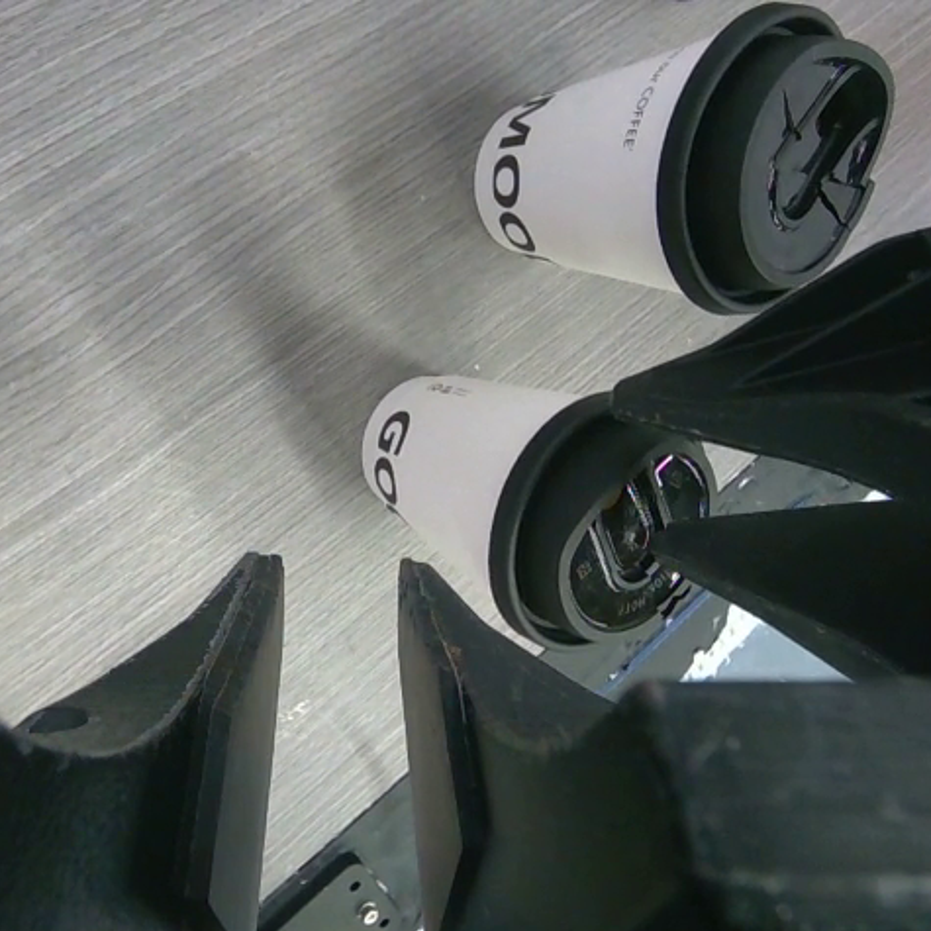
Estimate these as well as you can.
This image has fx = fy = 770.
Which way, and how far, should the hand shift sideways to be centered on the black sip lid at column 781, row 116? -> right by 0.126m
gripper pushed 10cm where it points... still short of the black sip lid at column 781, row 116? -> yep
